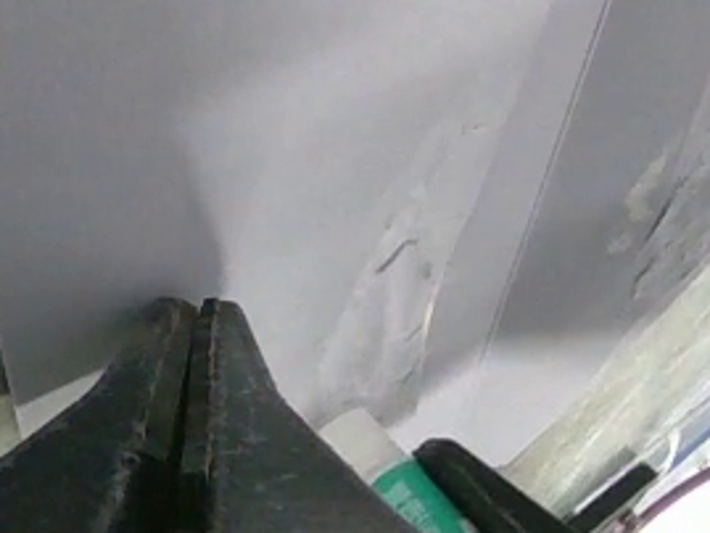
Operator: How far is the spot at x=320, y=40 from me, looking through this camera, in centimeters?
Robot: roughly 13.1 centimeters
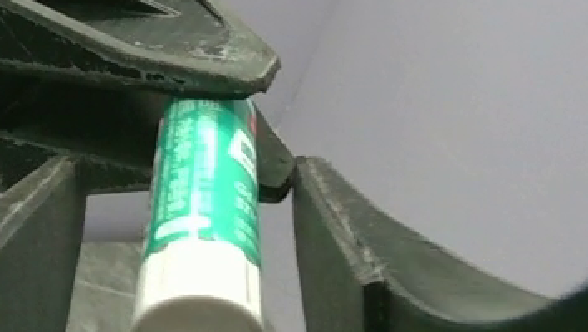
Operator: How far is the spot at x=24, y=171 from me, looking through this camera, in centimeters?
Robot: roughly 17.6 centimeters
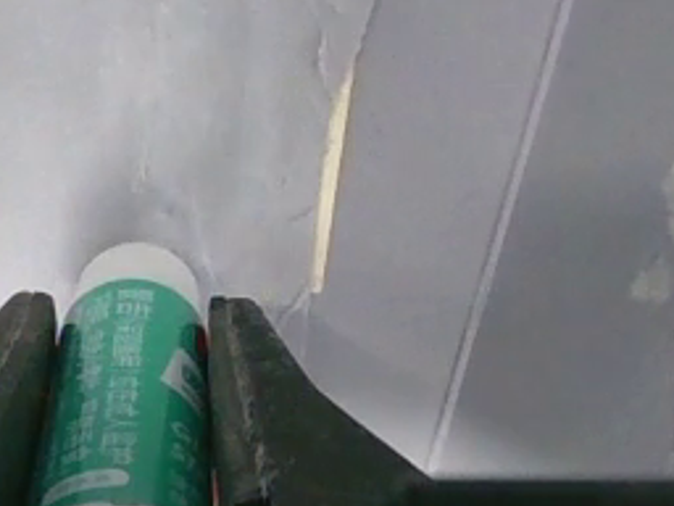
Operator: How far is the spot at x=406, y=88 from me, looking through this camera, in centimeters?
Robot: roughly 15.8 centimeters
